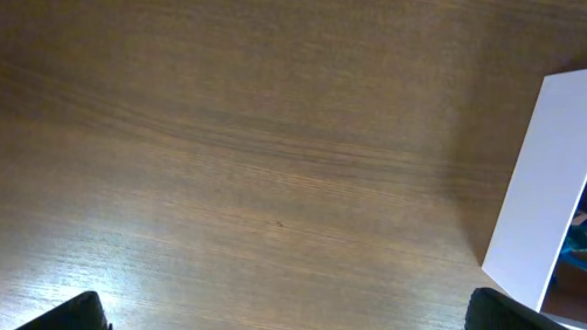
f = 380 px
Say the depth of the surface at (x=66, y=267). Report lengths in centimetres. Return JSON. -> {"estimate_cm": 40.1}
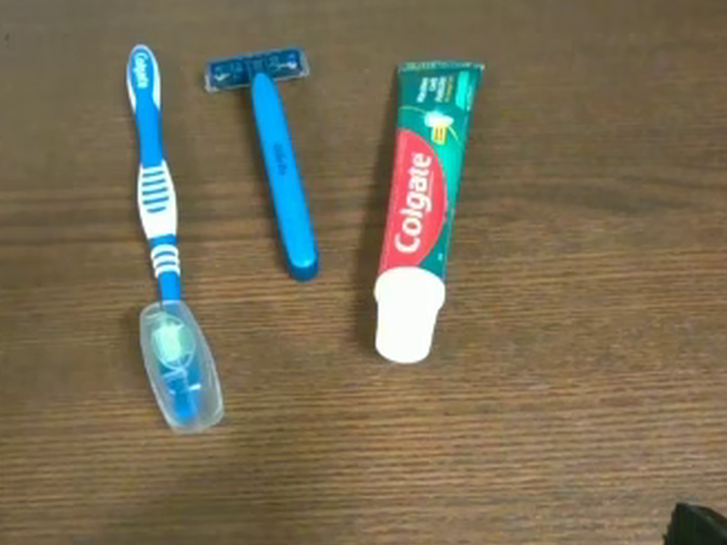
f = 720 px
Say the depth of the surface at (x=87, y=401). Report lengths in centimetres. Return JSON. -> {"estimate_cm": 21.7}
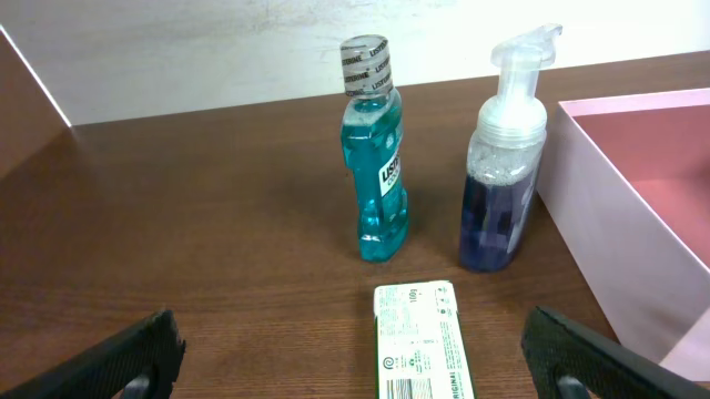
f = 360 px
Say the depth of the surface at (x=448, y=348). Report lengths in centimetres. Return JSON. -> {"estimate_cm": 22.8}
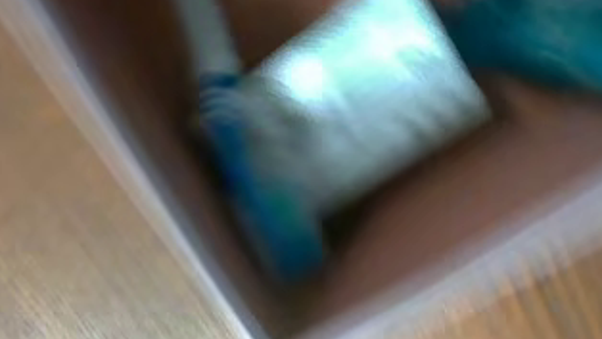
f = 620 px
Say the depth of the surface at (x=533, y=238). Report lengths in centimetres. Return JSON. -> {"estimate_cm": 16.6}
